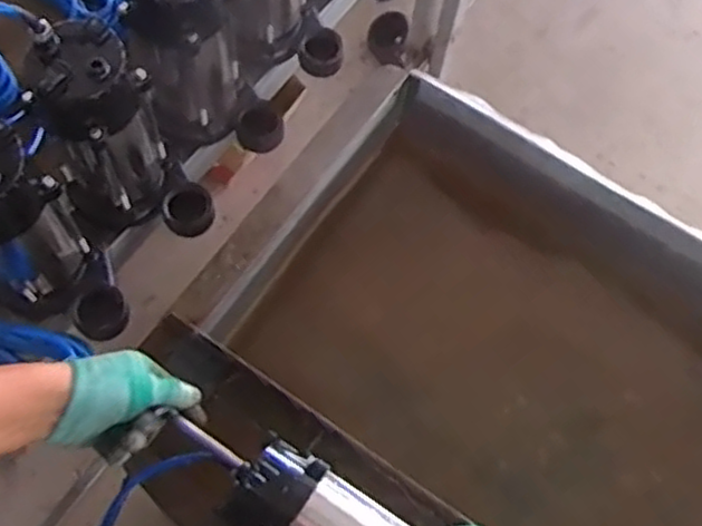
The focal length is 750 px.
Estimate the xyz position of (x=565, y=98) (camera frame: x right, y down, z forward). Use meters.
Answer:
(0.533, -0.410, 1.884)

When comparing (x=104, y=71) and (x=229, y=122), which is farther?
(x=229, y=122)

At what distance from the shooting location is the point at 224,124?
2.800 feet

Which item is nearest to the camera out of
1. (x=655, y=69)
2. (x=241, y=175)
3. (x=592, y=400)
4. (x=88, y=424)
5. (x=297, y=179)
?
(x=88, y=424)

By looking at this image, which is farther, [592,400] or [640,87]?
[640,87]

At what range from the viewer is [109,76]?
2.076ft

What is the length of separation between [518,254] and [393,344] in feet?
0.67

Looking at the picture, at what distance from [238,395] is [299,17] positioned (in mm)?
463

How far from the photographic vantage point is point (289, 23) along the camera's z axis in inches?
35.13

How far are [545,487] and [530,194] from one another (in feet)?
1.22

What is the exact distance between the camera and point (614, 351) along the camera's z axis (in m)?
0.95

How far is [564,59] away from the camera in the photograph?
191.5cm

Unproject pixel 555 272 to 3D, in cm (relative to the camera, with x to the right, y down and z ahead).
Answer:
(26.4, 1.2, 97.9)

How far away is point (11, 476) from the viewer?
1.47 meters

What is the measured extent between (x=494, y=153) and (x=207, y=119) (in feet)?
1.23

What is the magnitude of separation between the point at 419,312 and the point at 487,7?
1.21 metres

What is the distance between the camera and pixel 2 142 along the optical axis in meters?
0.60

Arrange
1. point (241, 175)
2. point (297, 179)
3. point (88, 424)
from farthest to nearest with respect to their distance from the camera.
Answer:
1. point (241, 175)
2. point (297, 179)
3. point (88, 424)

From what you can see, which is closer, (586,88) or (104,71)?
(104,71)

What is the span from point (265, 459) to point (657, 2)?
184.7 centimetres

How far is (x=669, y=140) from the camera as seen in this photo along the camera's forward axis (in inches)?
72.10

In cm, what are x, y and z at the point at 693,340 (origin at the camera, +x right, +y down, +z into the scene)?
(41.1, 9.3, 91.5)

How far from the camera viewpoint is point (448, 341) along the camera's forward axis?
1.01 meters
